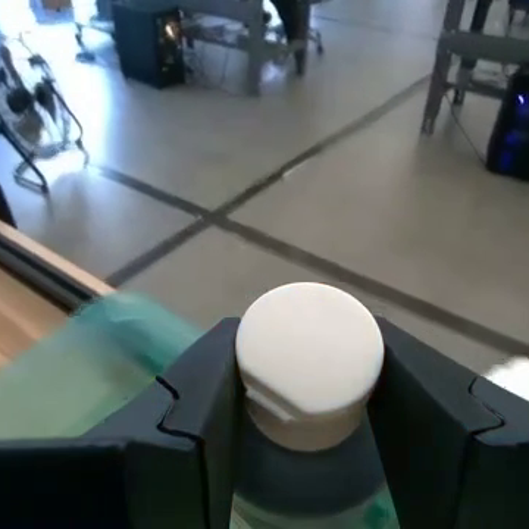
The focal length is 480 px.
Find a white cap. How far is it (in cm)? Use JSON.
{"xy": [309, 340], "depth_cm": 8.4}
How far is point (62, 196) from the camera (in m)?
2.099
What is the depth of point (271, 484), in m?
0.092
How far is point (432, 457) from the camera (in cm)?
7.2
